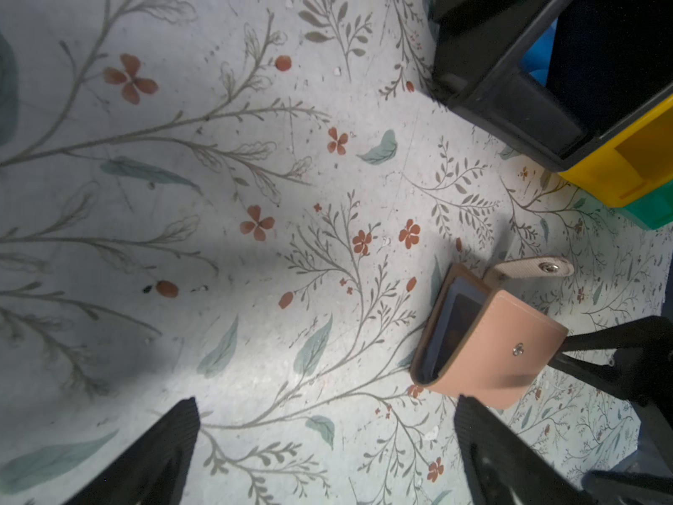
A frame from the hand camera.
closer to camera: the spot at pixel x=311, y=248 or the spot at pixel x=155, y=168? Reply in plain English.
The spot at pixel x=155, y=168 is the nearer one.
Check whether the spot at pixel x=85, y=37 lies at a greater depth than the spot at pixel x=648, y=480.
no
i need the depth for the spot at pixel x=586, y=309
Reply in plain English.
I'd say 0.334 m.
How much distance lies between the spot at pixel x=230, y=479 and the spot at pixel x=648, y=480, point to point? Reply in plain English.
Roughly 0.192 m.
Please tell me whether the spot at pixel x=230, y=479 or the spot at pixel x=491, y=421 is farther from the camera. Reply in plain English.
I think the spot at pixel x=230, y=479.
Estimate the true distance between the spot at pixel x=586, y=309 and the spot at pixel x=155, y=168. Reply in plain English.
I get 0.430 m.
